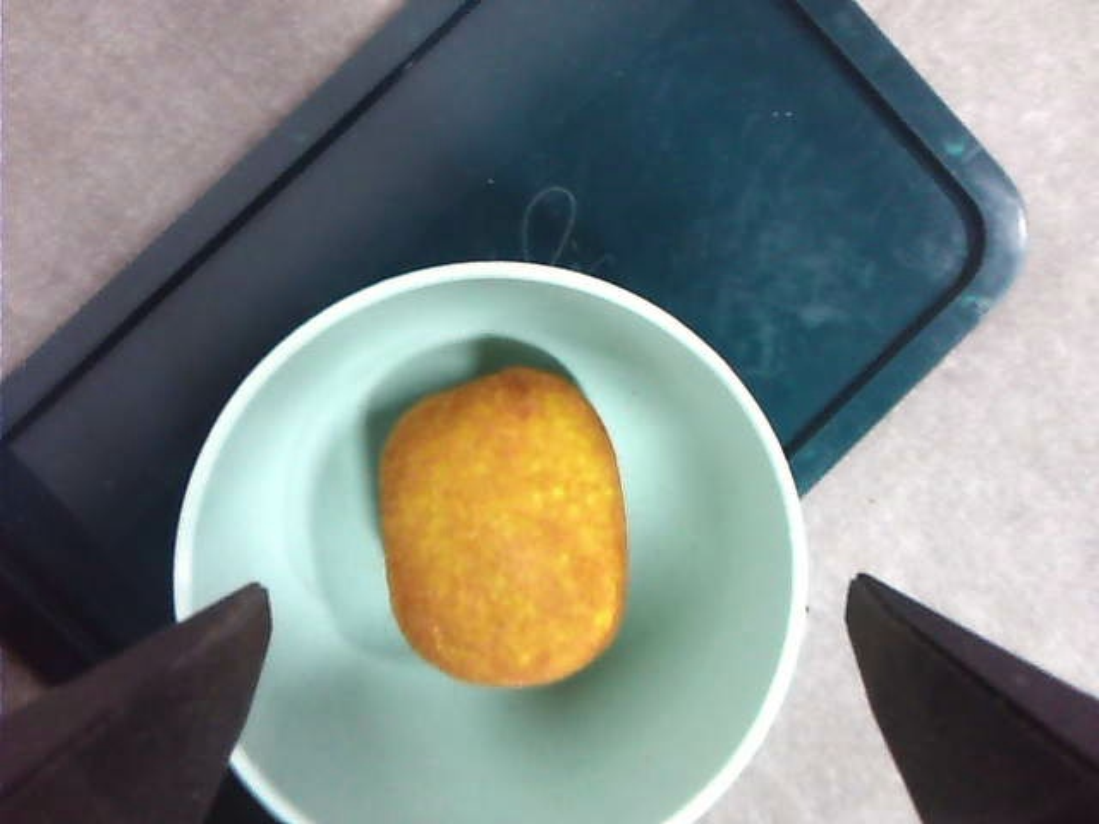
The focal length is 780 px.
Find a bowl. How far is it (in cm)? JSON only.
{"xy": [361, 733], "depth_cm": 17.7}
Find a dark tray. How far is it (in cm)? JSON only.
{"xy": [742, 162], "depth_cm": 21.3}
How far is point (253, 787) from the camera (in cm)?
15.2
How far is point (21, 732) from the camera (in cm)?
8.0
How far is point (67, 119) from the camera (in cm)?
20.6
